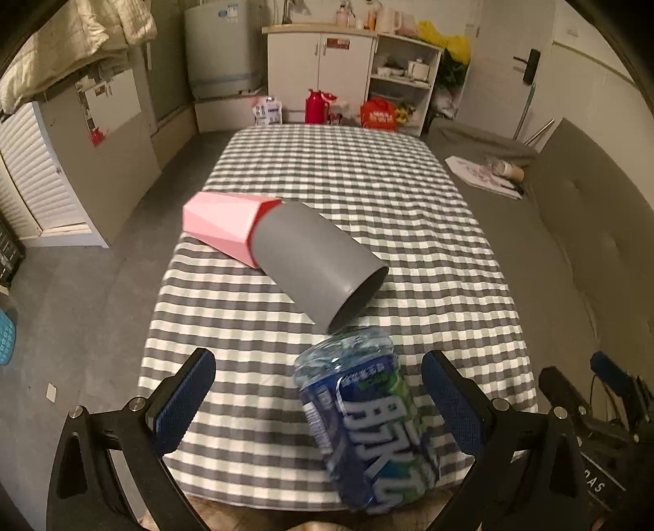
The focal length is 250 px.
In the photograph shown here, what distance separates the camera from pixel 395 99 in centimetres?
148.0

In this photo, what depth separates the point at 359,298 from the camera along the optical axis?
8.69 inches

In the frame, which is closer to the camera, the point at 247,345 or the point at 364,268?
the point at 364,268

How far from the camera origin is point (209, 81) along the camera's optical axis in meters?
1.211

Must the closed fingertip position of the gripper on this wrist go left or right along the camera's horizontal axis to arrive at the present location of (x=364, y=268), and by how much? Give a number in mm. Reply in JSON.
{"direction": "right", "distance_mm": 31}

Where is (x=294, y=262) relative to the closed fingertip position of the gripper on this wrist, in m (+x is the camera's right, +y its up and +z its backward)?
(-0.016, 0.047, -0.047)

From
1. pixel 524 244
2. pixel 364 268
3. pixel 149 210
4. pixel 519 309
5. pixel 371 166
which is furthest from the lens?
pixel 149 210

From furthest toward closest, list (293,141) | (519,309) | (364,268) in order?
1. (519,309)
2. (293,141)
3. (364,268)

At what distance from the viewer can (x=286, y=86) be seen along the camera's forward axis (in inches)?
53.68

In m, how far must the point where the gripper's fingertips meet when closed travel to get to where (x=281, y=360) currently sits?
0.076

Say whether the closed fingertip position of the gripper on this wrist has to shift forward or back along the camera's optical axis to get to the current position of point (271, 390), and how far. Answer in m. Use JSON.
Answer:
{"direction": "forward", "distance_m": 0.048}

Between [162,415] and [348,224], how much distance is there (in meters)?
0.260

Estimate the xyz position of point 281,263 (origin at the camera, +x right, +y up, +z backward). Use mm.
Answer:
(-28, 12, -185)

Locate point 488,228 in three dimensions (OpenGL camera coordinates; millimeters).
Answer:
(501, 152, -608)

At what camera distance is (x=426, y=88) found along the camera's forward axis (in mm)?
1342

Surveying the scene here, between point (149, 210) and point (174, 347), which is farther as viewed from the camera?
point (149, 210)

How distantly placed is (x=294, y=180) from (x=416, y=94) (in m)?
1.907

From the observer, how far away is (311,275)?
17.1 centimetres

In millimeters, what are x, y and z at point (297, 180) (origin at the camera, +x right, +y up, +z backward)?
(-28, 136, -326)

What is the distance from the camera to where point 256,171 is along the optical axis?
33.8cm

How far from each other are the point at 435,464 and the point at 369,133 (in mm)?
521

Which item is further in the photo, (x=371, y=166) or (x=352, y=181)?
(x=371, y=166)

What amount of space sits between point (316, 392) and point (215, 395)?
97mm

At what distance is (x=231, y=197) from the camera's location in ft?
0.694

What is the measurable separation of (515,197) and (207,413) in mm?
1138

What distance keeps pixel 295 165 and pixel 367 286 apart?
23.5 cm

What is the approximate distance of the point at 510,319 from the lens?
0.216m
